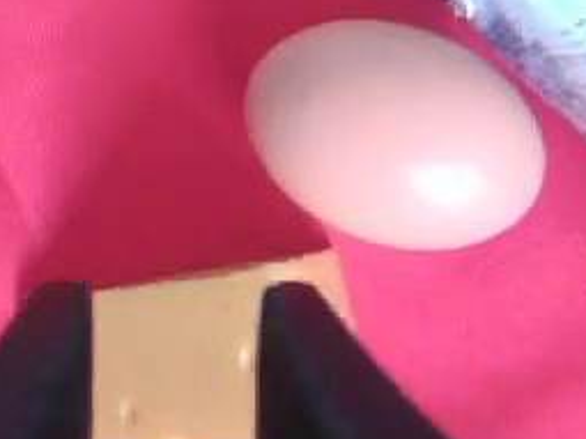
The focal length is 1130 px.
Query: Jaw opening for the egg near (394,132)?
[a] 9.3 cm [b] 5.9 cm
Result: b
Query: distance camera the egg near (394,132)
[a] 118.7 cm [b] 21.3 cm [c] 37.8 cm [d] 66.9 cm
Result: b
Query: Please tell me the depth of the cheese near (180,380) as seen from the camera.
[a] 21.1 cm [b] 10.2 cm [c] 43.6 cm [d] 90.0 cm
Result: a
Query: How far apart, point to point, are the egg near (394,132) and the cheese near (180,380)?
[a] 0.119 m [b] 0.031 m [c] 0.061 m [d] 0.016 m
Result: c
